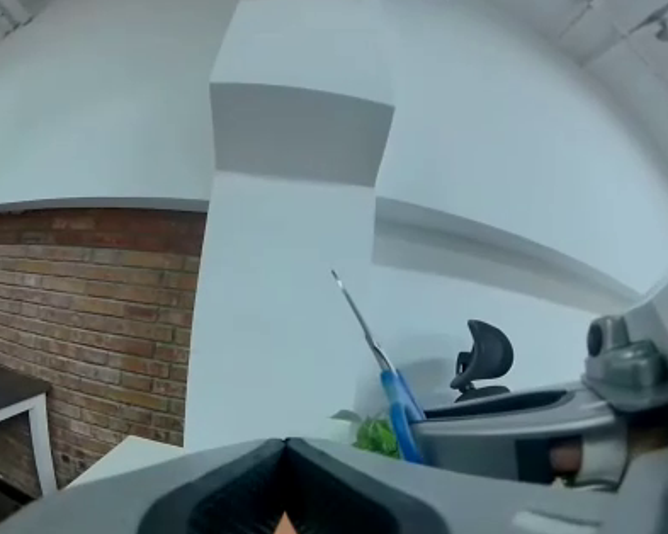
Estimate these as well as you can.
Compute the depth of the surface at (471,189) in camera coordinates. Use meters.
0.782 meters
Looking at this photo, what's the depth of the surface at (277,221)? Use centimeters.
61.4 centimeters
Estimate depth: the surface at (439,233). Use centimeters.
91.5 centimeters
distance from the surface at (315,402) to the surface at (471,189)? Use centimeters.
76.5 centimeters
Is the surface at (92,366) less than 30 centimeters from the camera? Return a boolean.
false
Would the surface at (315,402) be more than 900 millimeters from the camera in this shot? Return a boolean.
false
